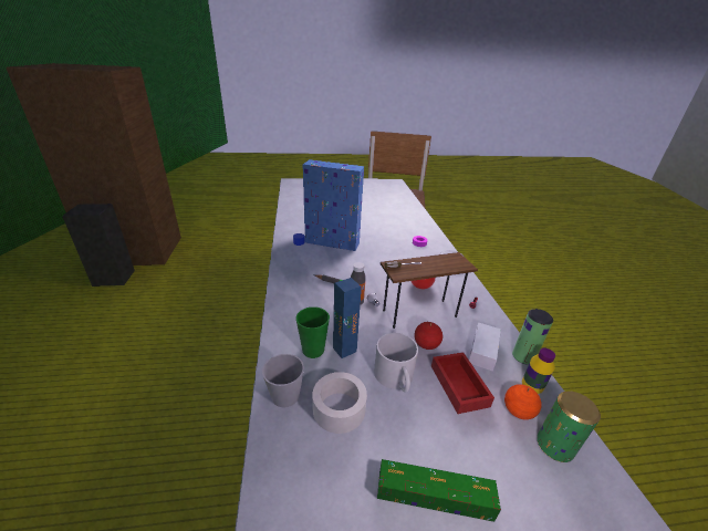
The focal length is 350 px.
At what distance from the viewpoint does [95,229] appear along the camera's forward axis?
2.00 meters

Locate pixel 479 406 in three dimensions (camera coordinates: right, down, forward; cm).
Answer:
(25.8, 29.0, 72.2)

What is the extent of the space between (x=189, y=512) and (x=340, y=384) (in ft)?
2.93

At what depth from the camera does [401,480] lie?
0.56 m

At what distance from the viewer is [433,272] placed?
34.32 inches

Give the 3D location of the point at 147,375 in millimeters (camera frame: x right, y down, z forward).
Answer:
(-962, 513, 1635)

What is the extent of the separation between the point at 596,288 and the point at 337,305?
2.40 meters

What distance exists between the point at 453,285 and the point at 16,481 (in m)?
1.65

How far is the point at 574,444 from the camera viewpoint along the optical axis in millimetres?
607

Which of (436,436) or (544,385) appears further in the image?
(544,385)

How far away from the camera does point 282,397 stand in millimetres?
686

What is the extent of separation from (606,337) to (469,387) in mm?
1723

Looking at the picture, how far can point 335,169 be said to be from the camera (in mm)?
1131

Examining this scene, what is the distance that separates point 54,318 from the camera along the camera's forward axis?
1.93 metres

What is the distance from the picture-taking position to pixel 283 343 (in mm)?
863

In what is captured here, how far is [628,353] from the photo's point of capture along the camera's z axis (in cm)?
190.9

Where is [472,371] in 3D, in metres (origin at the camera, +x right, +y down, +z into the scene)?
(0.263, 0.234, 0.776)

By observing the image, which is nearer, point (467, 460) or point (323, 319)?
point (467, 460)

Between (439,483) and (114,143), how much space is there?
2.31m

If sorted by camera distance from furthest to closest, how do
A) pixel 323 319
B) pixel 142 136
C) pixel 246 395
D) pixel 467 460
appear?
1. pixel 142 136
2. pixel 246 395
3. pixel 323 319
4. pixel 467 460

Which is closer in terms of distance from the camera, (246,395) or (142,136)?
(246,395)

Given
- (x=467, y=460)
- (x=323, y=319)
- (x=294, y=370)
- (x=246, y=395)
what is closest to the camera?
(x=467, y=460)

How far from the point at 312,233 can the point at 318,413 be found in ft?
2.40
